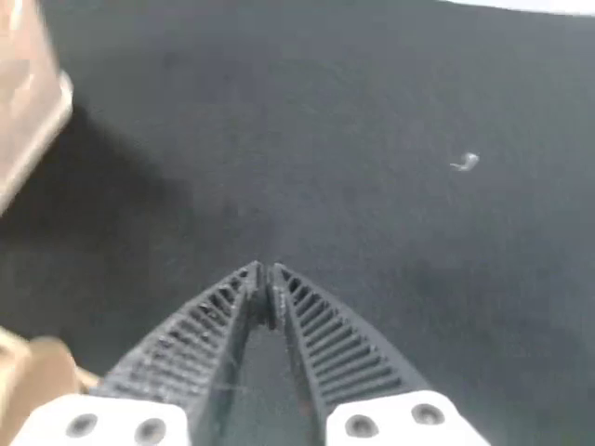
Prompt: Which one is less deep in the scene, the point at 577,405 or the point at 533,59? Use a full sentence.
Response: Of the point at 577,405 and the point at 533,59, the camera is closer to the point at 577,405.

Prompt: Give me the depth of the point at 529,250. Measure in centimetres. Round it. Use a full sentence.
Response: Along the camera's viewing axis, the point at 529,250 is 30 cm out.

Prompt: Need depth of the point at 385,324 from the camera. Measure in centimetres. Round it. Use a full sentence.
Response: The range from the camera to the point at 385,324 is 27 cm.

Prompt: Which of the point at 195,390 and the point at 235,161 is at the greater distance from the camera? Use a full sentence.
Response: Seen from the camera, of the point at 195,390 and the point at 235,161 the further one is the point at 235,161.

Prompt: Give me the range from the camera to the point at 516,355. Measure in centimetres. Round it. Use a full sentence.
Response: The distance between the camera and the point at 516,355 comes out to 27 cm.

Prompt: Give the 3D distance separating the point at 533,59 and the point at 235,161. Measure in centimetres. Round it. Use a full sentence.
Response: A string stretched from the point at 533,59 to the point at 235,161 would measure 29 cm.

